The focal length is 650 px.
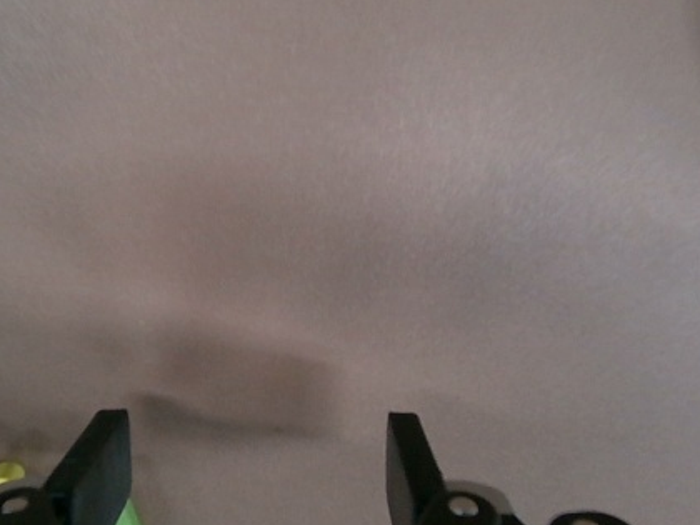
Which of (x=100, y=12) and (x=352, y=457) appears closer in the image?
(x=100, y=12)

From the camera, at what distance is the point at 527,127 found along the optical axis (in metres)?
0.173

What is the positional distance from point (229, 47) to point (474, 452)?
5.14 inches

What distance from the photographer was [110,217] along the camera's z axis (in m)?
0.154

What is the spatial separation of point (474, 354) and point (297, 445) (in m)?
0.055

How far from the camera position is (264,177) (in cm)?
16.0

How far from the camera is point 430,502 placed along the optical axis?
12.0 centimetres

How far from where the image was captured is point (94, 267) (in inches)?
6.12

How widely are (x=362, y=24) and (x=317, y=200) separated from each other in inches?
1.78

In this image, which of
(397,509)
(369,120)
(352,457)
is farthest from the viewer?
(352,457)

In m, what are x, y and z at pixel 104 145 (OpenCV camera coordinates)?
(-0.059, -0.028, 0.149)

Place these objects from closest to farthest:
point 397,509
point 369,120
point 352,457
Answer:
1. point 397,509
2. point 369,120
3. point 352,457

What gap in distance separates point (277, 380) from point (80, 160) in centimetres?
7.6

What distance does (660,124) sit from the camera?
0.597 ft

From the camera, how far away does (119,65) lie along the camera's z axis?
0.146 m

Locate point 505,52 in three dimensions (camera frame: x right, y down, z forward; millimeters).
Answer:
(40, -54, 167)

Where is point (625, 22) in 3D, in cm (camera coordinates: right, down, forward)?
(7.3, -6.4, 17.3)

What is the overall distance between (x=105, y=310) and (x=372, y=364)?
7.2 cm

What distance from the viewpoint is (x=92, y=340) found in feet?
0.523

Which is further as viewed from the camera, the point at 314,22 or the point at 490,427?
the point at 490,427

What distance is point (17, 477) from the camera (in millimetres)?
160

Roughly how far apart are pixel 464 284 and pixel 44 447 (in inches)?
4.65
